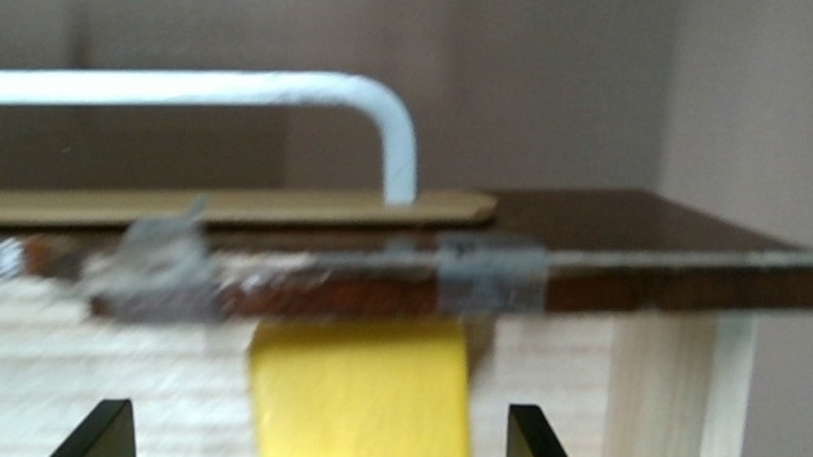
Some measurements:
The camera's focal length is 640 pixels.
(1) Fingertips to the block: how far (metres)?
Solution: 0.022 m.
